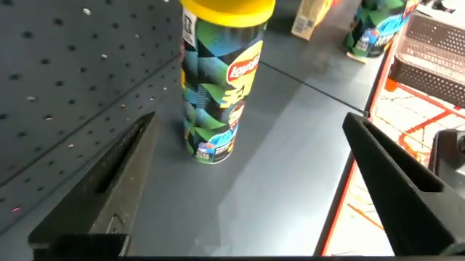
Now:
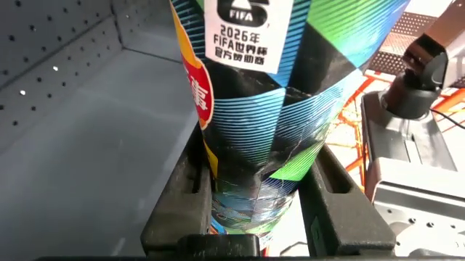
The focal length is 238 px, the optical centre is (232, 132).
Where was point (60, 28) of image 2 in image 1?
hidden
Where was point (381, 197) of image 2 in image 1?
hidden
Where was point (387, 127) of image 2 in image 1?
[458, 170]
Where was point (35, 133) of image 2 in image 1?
[159, 112]
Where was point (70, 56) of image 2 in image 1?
hidden
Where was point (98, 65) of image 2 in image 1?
hidden
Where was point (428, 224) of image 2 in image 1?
out of view
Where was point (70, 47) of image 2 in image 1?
hidden
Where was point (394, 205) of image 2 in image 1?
hidden
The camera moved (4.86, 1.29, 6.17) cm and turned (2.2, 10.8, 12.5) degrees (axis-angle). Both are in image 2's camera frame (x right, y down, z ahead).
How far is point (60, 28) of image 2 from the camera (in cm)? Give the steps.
Match in image 1: hidden, so can't triangulate
Depth: about 28.4 cm
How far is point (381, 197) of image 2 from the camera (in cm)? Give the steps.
Match in image 1: hidden, so can't triangulate
Depth: about 40.9 cm
